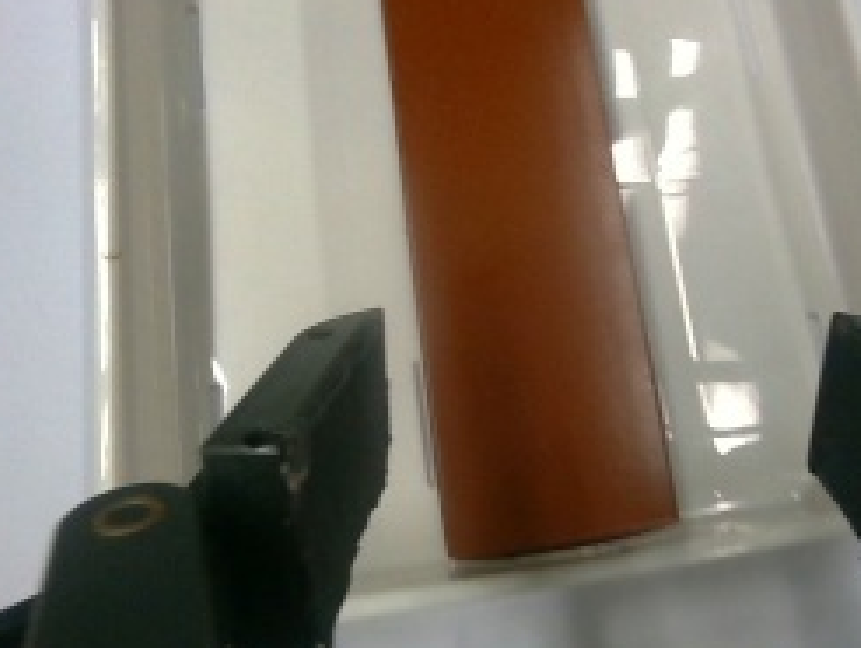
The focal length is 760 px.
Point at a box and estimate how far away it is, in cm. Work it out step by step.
Pixel: (530, 243)
Edge pixels: (412, 239), (620, 212)
Size in the image = √((620 - 412)² + (239 - 212)²) = 210 px
Physical size ≈ 4.6 cm
Depth = focal length · physical size / size in the image = 760 · 4.6 / 210 = 16.6 cm
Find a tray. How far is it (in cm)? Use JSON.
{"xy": [145, 264], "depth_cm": 18.9}
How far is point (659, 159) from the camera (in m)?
0.24
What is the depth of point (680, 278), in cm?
22.8
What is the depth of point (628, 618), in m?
0.21
